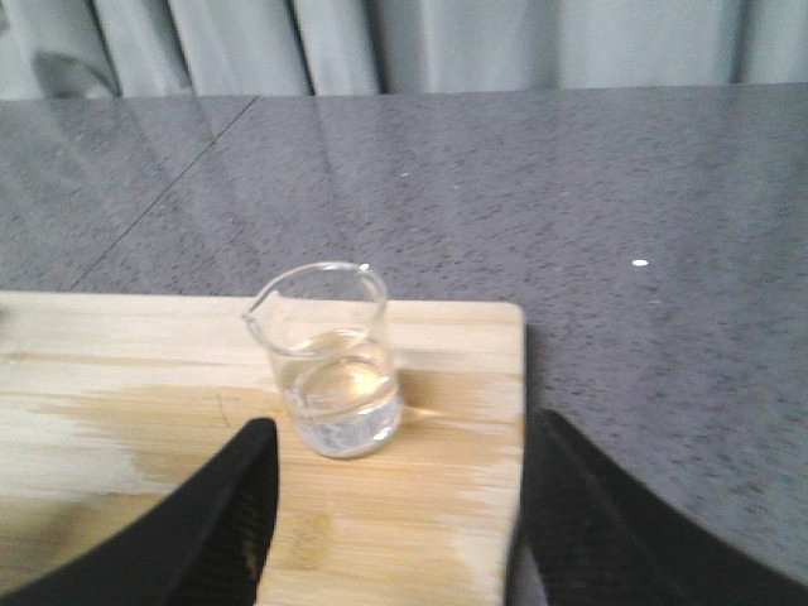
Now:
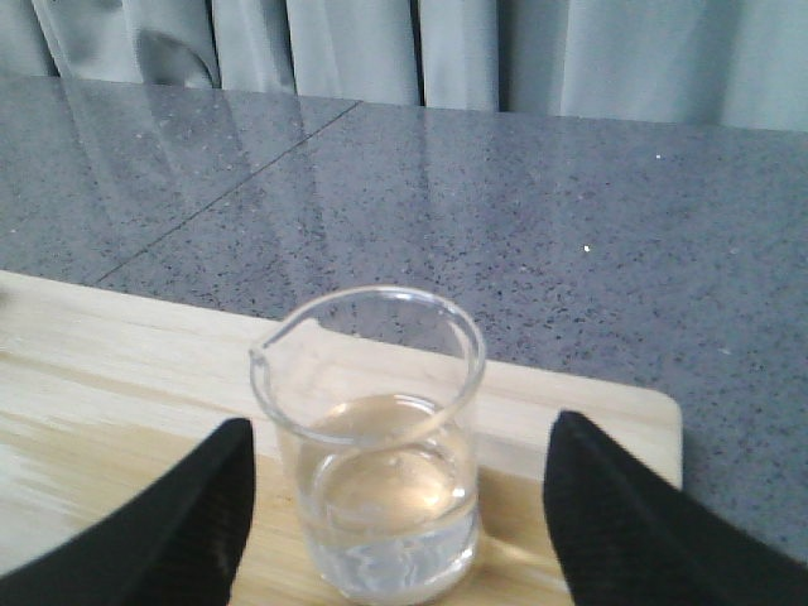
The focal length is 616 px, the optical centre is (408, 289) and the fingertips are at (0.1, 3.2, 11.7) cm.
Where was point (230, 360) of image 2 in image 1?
[207, 330]
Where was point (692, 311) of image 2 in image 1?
[536, 244]
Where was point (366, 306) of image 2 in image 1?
[309, 277]
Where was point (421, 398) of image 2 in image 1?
[352, 329]
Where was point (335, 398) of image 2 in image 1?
[300, 338]
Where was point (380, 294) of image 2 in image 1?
[317, 268]
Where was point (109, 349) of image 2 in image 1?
[109, 336]
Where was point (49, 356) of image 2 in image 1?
[63, 349]
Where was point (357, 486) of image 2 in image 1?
[323, 384]
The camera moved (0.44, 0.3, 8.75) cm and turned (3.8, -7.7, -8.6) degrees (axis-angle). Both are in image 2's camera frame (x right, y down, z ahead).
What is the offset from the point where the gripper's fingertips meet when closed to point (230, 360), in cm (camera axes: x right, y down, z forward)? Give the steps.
Same point in image 1: (207, 330)
Lens distortion: small
Without the rotation = (207, 330) rotated by (-3.8, 7.7, 8.6) degrees = (288, 345)
Shift in x = 288 - 230 = 58 px
Pixels from centre = 288 - 408 = -120 px
Depth = (focal length * move right - pixels from centre * move ahead) / shift = (616 * 0.44 - (-120) * 8.75) / 58 = (271.04 - (-1050)) / 58 = 1321.04 / 58 = 22.8 cm
Right of the camera = (x - centre x) * depth / focal length = (230 - 408) * 22.8 / 616 = -6.6 cm
Down from the camera = (y - centre y) * depth / focal length = (360 - 289) * 22.8 / 616 = 2.6 cm
Offset = (right, down, depth) - fingertips = (-6.6, 2.6, 22.8) - (0.1, 3.2, 11.7) = (-6.7, -0.6, 11.1) cm
Between the fingers? no
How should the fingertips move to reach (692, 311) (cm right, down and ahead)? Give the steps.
Same point in image 1: (536, 244)
Lens distortion: small
Without the rotation = (536, 244) rotated by (-3.8, 7.7, 8.6) degrees = (627, 311)
Shift in x = 627 - 692 = -65 px
Pixels from centre = 627 - 408 = 219 px
Depth = (focal length * move right - pixels from centre * move ahead) / shift = (616 * 0.44 - 219 * 8.75) / (-65) = (271.04 - 1916.25) / (-65) = -1645.21 / (-65) = 25.3 cm
Right of the camera = (x - centre x) * depth / focal length = (692 - 408) * 25.3 / 616 = 11.7 cm
Down from the camera = (y - centre y) * depth / focal length = (311 - 289) * 25.3 / 616 = 0.9 cm
Offset = (right, down, depth) - fingertips = (11.7, 0.9, 25.3) - (0.1, 3.2, 11.7) = (11.6, -2.3, 13.6) cm
Between the fingers? no
